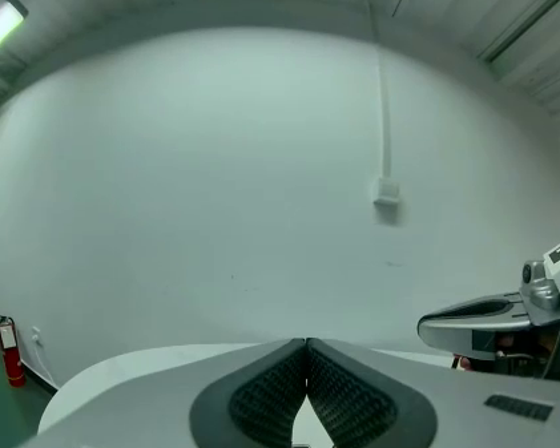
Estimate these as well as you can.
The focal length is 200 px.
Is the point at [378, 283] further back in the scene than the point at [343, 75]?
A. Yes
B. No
B
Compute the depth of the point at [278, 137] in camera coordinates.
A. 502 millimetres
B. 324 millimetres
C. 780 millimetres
C
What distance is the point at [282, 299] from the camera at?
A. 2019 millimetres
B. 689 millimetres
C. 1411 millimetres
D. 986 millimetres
B
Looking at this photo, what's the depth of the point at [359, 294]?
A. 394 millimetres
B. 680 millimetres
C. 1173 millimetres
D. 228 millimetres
B
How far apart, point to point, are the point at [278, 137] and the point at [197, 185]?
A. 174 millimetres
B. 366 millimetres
B
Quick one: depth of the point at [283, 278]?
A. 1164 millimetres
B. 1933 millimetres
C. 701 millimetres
C
